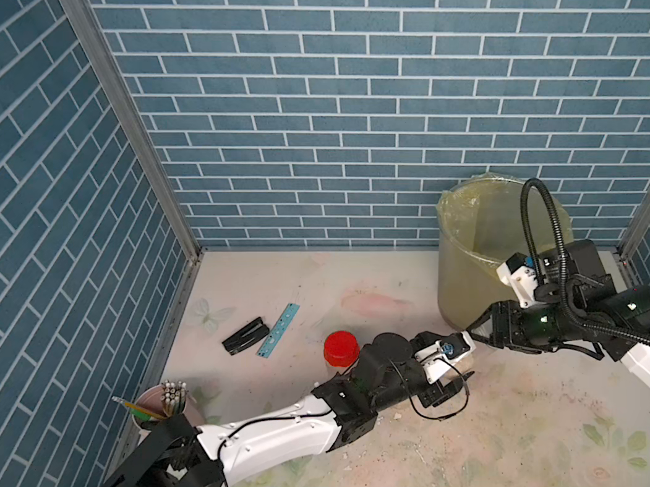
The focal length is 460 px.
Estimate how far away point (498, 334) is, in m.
0.653
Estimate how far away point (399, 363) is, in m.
0.609
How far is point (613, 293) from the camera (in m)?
0.566
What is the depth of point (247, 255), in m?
1.240
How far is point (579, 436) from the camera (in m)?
0.918
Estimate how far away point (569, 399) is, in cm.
96.2
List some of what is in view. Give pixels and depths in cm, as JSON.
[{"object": "black stapler", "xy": [253, 332], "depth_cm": 103.4}, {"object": "teal ruler", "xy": [281, 327], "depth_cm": 107.4}]
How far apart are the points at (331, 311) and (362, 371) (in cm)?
50.2
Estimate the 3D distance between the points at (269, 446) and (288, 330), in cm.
57.5
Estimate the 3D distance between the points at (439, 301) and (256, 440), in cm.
68.2
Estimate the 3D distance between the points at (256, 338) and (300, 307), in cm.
13.3
